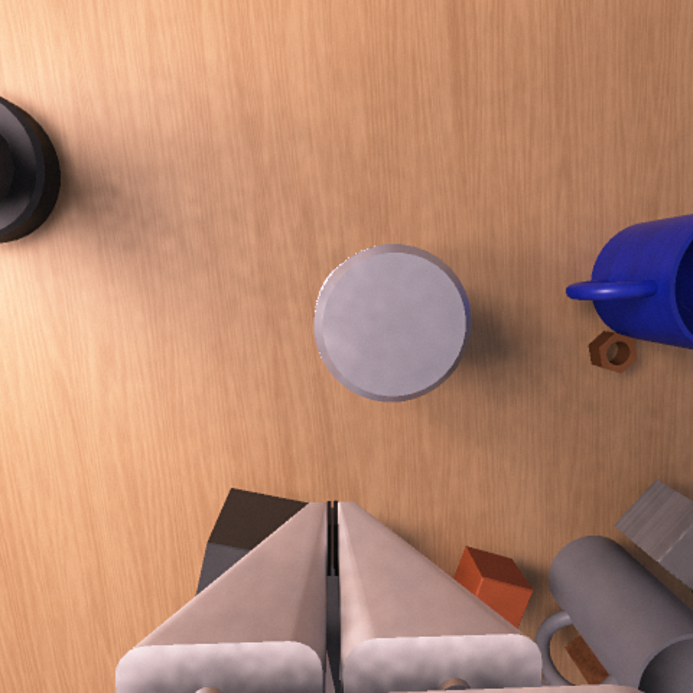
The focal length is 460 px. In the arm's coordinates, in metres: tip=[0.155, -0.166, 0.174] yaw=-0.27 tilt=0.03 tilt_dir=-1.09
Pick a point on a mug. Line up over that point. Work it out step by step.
Mug: at (634, 624)
Where the gripper would land: (326, 386)
Offset right in the picture ≈ 0.182 m
Offset up in the picture ≈ -0.129 m
Picture right, in the arm's axes = (cos(yaw), sin(yaw)) = (cos(-0.27), sin(-0.27)) = (0.964, -0.267)
Picture up, in the arm's axes = (-sin(yaw), cos(yaw)) = (0.267, 0.964)
Move = offset right · picture right + offset up · picture up = 0.182 · (0.964, -0.267) + (-0.129) · (0.267, 0.964) = (0.141, -0.173) m
New position = tip + move = (0.155, -0.166) + (0.141, -0.173) = (0.296, -0.339) m
Length of the move = √(0.141² + (-0.173)²) = 0.223 m
Lined up already (within 0.02 m)? 0.223 ≥ 0.02, so no
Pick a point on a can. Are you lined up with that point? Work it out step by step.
Can: at (391, 322)
Where the gripper would land: (326, 386)
Offset right in the picture ≈ 0.028 m
Offset up in the picture ≈ 0.056 m
Picture right, in the arm's axes = (cos(yaw), sin(yaw)) = (cos(-0.27), sin(-0.27)) = (0.964, -0.267)
Picture up, in the arm's axes = (-sin(yaw), cos(yaw)) = (0.267, 0.964)
Move = offset right · picture right + offset up · picture up = 0.028 · (0.964, -0.267) + 0.056 · (0.267, 0.964) = (0.042, 0.047) m
New position = tip + move = (0.155, -0.166) + (0.042, 0.047) = (0.197, -0.119) m
Length of the move = √(0.042² + 0.047²) = 0.063 m
Lined up (within 0.02 m)? 0.063 ≥ 0.02, so no
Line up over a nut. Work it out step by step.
Nut: at (622, 352)
Where the gripper would land: (326, 386)
Offset right in the picture ≈ 0.210 m
Offset up in the picture ≈ 0.023 m
Picture right, in the arm's axes = (cos(yaw), sin(yaw)) = (cos(-0.27), sin(-0.27)) = (0.964, -0.267)
Picture up, in the arm's axes = (-sin(yaw), cos(yaw)) = (0.267, 0.964)
Move = offset right · picture right + offset up · picture up = 0.210 · (0.964, -0.267) + 0.023 · (0.267, 0.964) = (0.209, -0.034) m
New position = tip + move = (0.155, -0.166) + (0.209, -0.034) = (0.364, -0.200) m
Length of the move = √(0.209² + (-0.034)²) = 0.212 m
Lined up already (within 0.02 m)? 0.212 ≥ 0.02, so no
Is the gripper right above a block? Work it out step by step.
Block: at (494, 582)
Where the gripper would land: (326, 386)
Offset right in the picture ≈ 0.112 m
Offset up in the picture ≈ -0.129 m
Picture right, in the arm's axes = (cos(yaw), sin(yaw)) = (cos(-0.27), sin(-0.27)) = (0.964, -0.267)
Picture up, in the arm's axes = (-sin(yaw), cos(yaw)) = (0.267, 0.964)
Move = offset right · picture right + offset up · picture up = 0.112 · (0.964, -0.267) + (-0.129) · (0.267, 0.964) = (0.074, -0.154) m
New position = tip + move = (0.155, -0.166) + (0.074, -0.154) = (0.229, -0.320) m
Length of the move = √(0.074² + (-0.154)²) = 0.171 m
Lined up (within 0.02 m)? 0.171 ≥ 0.02, so no
